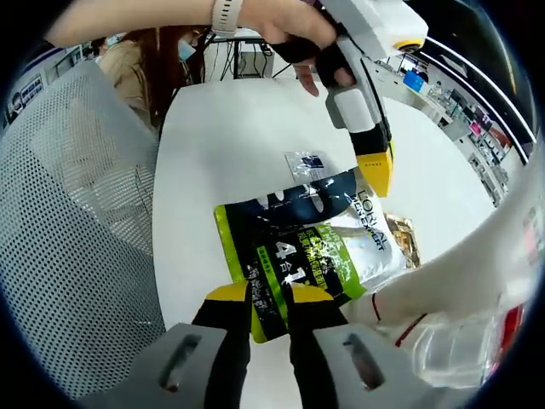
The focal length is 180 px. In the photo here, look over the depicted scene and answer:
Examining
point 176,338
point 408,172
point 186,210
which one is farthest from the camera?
point 408,172

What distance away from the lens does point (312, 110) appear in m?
0.287

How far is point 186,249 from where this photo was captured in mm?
130

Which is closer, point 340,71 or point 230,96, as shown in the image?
point 340,71

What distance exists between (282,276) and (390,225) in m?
0.132

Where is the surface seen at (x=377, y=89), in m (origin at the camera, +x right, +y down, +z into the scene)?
(0.097, -0.104, 0.117)

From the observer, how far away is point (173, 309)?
0.101m

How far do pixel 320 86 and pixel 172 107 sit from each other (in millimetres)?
364

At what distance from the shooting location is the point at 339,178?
187 mm

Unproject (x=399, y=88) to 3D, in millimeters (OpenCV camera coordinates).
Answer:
(1676, -1510, 1503)

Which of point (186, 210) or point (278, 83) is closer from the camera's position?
point (186, 210)

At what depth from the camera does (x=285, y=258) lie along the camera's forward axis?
13.3 cm

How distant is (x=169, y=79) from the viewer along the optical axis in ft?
1.085

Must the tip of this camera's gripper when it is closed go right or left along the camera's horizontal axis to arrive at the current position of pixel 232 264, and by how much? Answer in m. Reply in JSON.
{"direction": "left", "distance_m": 0.040}

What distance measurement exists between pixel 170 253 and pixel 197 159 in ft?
0.353

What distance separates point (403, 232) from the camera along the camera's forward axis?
0.161m

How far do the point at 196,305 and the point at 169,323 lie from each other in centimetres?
2.8

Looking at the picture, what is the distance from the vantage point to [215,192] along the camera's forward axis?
6.44 inches

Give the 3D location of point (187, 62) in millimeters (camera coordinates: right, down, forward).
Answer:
(-244, -419, 364)

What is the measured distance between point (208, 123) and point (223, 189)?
12.6cm

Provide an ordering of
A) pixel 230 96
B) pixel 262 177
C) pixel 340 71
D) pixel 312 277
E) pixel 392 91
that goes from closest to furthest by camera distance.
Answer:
pixel 340 71
pixel 312 277
pixel 262 177
pixel 230 96
pixel 392 91

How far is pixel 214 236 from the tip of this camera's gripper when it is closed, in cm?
6.5

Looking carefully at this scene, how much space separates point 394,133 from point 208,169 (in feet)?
1.269

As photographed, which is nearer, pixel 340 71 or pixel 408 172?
pixel 340 71

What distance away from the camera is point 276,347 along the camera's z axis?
0.097 meters

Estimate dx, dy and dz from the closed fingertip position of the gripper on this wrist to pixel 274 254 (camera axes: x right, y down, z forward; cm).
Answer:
(-0.8, -1.7, 0.7)

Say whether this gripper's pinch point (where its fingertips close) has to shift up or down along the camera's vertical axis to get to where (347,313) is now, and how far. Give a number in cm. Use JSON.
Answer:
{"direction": "down", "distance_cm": 2.8}
